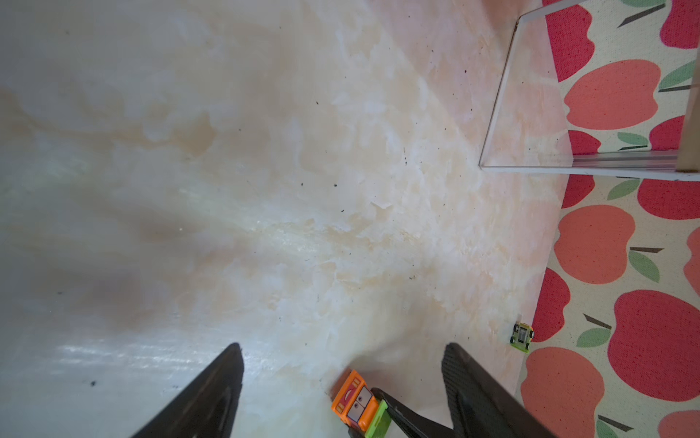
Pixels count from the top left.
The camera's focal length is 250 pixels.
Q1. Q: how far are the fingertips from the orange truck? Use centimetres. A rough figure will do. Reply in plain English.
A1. 12 centimetres away.

